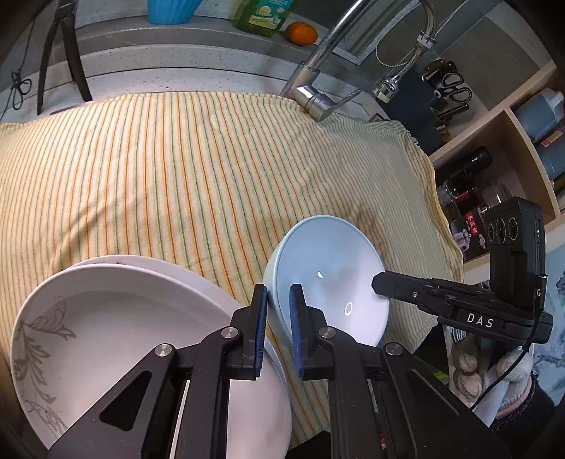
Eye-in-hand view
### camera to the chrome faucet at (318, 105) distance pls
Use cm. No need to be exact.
28 centimeters

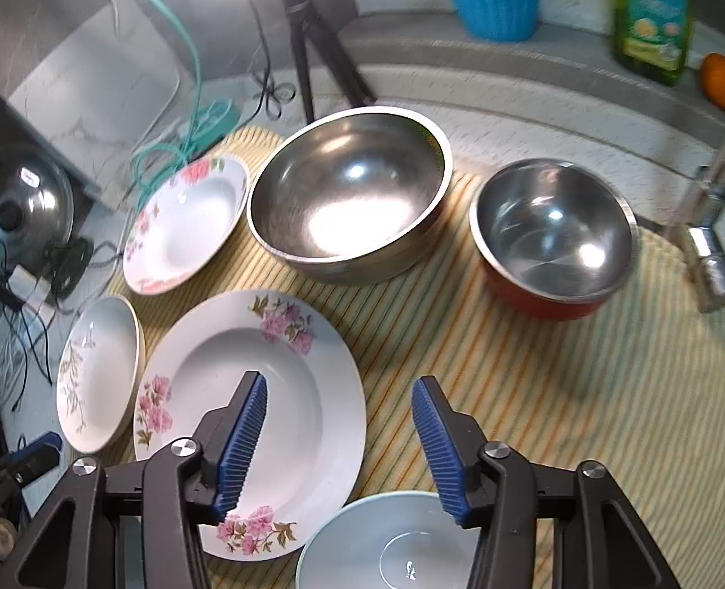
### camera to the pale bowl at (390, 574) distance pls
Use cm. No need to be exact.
16 centimeters

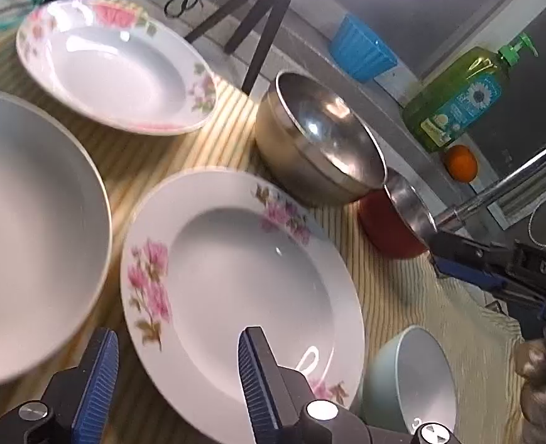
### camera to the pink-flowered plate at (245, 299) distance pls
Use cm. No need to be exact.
27 centimeters

